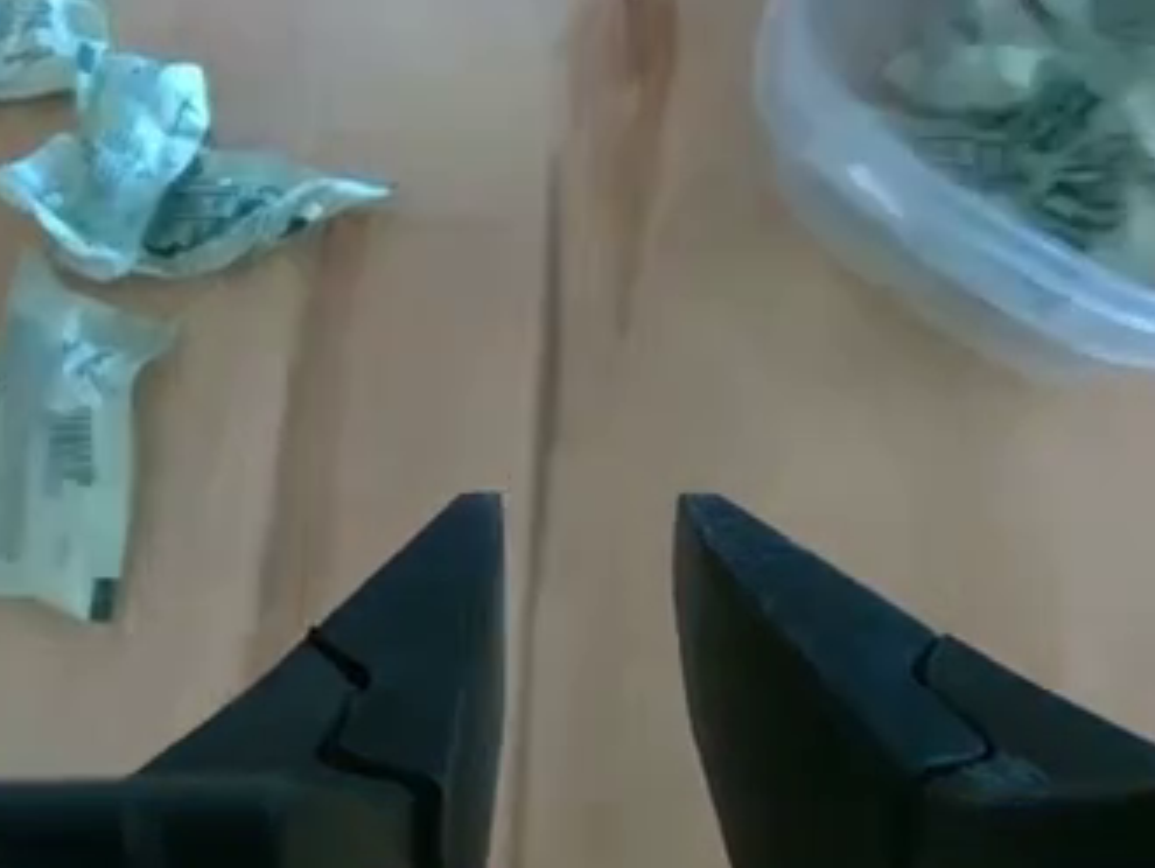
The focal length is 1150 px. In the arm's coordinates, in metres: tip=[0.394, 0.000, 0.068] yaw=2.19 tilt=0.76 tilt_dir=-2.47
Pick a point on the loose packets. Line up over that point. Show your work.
Loose packets: at (110, 180)
Going straight down, the gripper lands at: (594, 670)
Error right in the image ≈ -0.081 m
Error up in the image ≈ 0.078 m
Image right, in the arm's axes = (cos(yaw), sin(yaw)) = (cos(2.19), sin(2.19)) = (-0.580, 0.814)
Image up, in the arm's axes = (-sin(yaw), cos(yaw)) = (-0.814, -0.580)
Move = error right × image right + error up × image up = -0.081 × (-0.580, 0.814) + 0.078 × (-0.814, -0.580) = (-0.017, -0.111) m
Goal = tip + move = (0.394, 0.000) + (-0.017, -0.111) = (0.377, -0.111) m
Length of the move = √((-0.017)² + (-0.111)²) = 0.112 m
Lined up already (within 0.02 m)? 0.112 ≥ 0.02, so no
